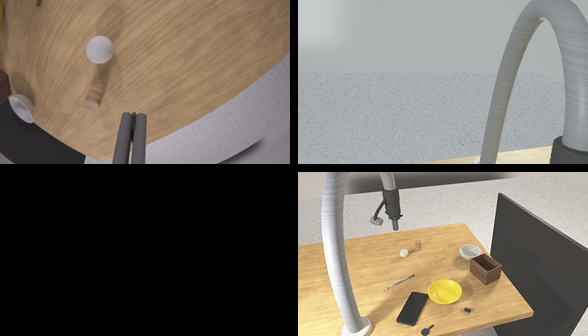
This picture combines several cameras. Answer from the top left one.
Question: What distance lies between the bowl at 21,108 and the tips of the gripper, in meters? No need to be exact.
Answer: The Euclidean distance from the gripper fingertips to the bowl at 21,108 is 0.42 m.

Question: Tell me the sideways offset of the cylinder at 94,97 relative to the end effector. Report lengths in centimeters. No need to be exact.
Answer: The side offset from the fingertips to the cylinder at 94,97 works out to 8 cm left.

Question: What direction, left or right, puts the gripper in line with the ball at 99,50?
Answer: To center on the ball at 99,50, the arm must translate left.

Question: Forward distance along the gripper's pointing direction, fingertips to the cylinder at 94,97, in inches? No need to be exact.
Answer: The gripper's remaining advance to be level with the cylinder at 94,97 is 3 in.

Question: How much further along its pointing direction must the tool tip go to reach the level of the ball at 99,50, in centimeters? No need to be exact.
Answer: To be level with the ball at 99,50, the gripper must still advance 8 cm.

